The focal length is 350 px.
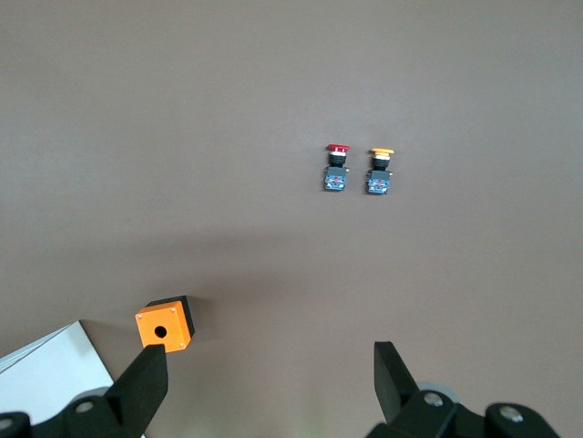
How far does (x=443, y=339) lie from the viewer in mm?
670

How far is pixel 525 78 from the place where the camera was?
60.8 centimetres

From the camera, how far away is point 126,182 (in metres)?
0.63

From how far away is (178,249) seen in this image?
25.49 inches

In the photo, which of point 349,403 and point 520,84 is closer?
point 520,84

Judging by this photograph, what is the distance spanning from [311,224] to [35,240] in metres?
0.51

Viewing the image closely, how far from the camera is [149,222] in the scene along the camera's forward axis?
64.1 centimetres

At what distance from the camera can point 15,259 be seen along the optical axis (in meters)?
0.65

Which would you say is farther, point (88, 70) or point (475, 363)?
point (475, 363)

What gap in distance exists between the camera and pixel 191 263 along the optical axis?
65.1 cm

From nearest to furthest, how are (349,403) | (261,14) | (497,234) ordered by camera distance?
(261,14) → (497,234) → (349,403)

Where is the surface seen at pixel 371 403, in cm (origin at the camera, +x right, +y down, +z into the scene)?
(15.2, 35.9, 68.6)

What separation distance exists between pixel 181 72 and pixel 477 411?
0.85m

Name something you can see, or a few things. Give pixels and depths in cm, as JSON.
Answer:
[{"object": "orange box", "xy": [165, 325], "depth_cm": 60.0}]

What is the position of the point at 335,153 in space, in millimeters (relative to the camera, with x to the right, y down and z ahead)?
(71, -113, 599)

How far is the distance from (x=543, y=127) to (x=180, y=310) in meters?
0.72

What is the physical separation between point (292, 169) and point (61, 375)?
0.51 metres

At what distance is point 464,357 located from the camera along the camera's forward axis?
0.67 metres
